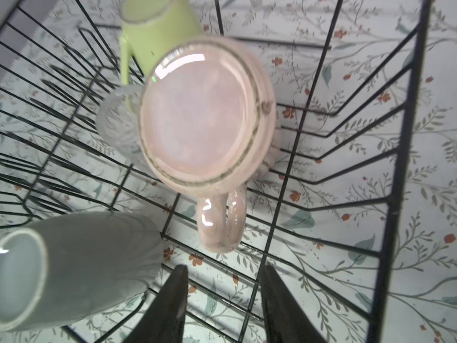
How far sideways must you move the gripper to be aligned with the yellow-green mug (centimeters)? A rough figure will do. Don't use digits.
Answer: Six centimetres left
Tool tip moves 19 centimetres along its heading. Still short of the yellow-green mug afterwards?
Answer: No
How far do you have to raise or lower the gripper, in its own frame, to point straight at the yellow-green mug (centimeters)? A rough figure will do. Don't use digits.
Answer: Twelve centimetres up
